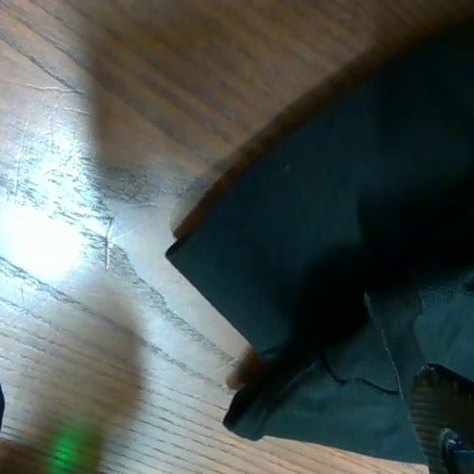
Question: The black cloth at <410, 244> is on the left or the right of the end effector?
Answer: right

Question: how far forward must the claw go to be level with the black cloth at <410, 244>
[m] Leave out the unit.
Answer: 0.085

